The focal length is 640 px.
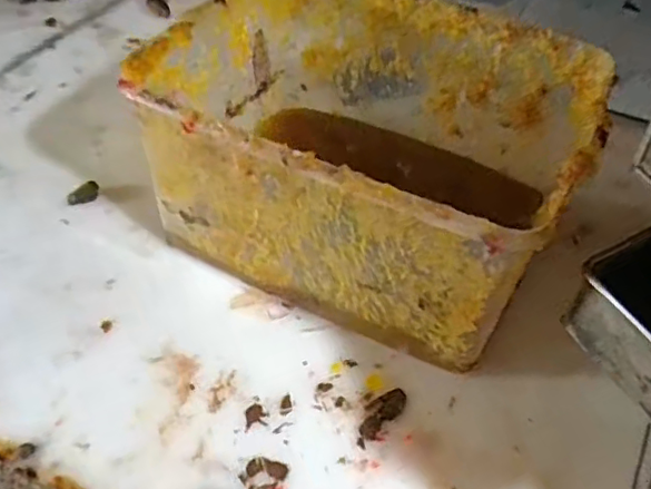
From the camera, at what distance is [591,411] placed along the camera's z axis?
1.697 feet

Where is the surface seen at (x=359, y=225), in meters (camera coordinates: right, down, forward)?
(0.026, -0.014, 0.482)

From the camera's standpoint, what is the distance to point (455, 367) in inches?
21.36

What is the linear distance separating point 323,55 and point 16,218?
369mm

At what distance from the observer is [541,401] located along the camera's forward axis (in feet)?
1.741

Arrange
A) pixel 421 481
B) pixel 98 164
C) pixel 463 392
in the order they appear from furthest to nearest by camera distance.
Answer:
pixel 98 164
pixel 463 392
pixel 421 481

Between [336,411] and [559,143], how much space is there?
35.6 cm

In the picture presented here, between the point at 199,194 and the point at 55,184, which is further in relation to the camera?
the point at 55,184

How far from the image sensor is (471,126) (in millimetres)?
688

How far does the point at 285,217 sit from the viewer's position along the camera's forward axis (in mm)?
521

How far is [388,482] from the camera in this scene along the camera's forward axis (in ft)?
1.610

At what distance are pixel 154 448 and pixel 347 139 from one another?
39.4 centimetres

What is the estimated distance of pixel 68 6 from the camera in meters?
0.955

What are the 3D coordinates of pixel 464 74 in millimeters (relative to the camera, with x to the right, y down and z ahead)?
(143, -174, 655)

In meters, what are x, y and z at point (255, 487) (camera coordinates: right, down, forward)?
(-0.054, 0.186, 0.483)

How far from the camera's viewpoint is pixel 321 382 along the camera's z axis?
0.549 meters

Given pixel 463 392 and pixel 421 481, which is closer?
pixel 421 481

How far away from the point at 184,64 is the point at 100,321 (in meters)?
0.245

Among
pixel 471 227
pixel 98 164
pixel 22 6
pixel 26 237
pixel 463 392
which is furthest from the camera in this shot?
pixel 22 6

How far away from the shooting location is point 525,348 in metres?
0.548

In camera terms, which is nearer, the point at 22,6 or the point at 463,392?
the point at 463,392

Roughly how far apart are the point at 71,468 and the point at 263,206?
0.250 m

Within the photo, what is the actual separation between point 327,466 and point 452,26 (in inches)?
17.00
